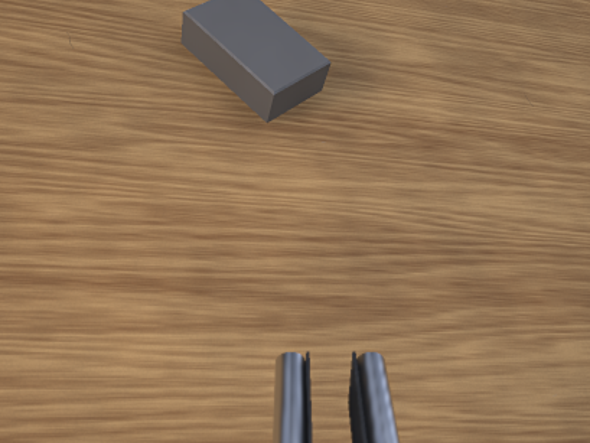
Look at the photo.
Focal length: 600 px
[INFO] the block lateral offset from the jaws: 2.8 centimeters left.
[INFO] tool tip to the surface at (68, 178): 18.0 centimeters.
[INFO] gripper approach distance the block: 20.8 centimeters.
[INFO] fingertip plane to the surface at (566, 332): 11.4 centimeters.
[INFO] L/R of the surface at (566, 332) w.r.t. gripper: Right.
